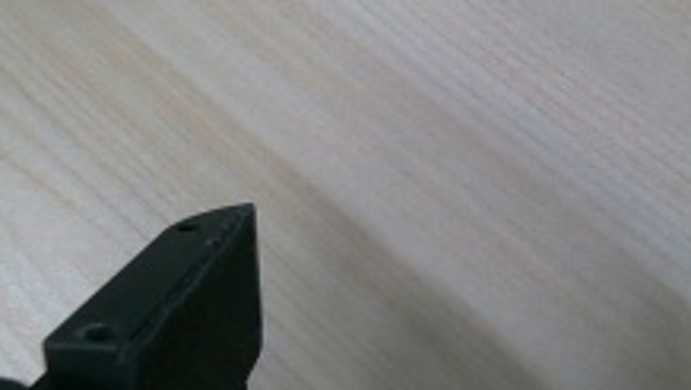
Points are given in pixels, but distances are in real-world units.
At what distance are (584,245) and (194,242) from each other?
7.1 centimetres

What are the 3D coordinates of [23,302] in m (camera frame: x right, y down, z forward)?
(-0.059, 0.020, 0.138)

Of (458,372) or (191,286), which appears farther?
(458,372)

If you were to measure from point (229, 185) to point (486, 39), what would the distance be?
0.190 feet

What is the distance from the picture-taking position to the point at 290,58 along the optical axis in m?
0.142

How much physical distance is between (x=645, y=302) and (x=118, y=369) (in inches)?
3.55

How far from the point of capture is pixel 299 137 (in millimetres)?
137

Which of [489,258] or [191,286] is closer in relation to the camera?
[191,286]

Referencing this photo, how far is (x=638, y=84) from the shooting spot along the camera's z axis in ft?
0.417

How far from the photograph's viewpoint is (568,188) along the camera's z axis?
125 mm

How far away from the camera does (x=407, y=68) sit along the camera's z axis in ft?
0.449

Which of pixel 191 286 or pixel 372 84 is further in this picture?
pixel 372 84

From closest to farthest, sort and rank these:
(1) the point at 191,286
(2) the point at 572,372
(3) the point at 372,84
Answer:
1. (1) the point at 191,286
2. (2) the point at 572,372
3. (3) the point at 372,84

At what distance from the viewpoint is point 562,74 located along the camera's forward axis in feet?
0.428

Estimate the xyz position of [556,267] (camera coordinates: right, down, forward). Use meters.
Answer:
(0.038, 0.013, 0.121)

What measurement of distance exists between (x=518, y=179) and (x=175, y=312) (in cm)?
7.5

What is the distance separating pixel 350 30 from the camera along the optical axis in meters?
0.141

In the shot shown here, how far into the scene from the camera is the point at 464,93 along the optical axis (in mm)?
133

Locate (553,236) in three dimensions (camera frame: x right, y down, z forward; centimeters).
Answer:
(3.8, 0.8, 12.3)

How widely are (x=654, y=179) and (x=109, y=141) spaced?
106 mm

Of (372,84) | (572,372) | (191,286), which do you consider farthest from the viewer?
(372,84)

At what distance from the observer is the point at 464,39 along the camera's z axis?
136mm
